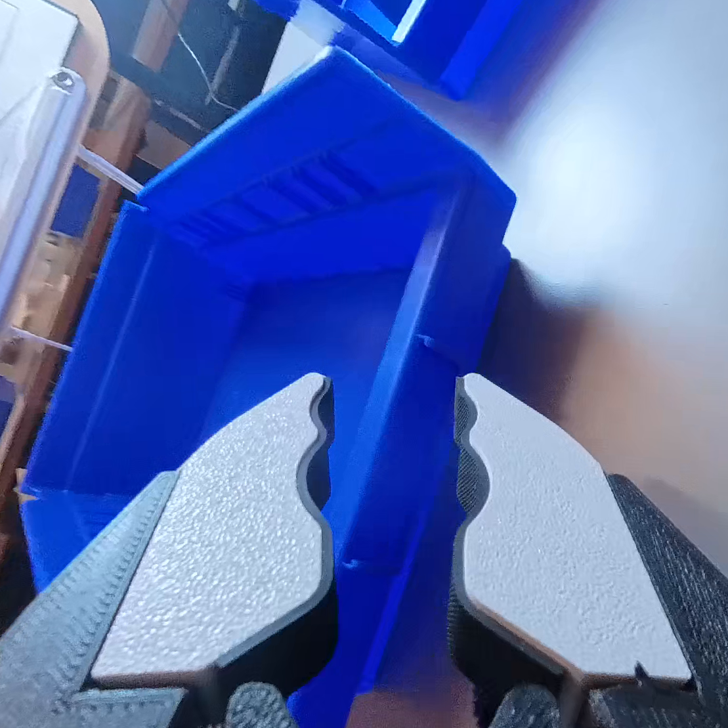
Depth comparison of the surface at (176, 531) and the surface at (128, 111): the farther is the surface at (128, 111).
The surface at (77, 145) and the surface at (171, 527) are 406 millimeters apart.
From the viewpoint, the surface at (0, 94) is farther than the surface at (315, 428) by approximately 279 millimeters.
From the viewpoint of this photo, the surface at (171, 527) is 82 millimeters away.
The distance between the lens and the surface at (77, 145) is 407 millimeters.
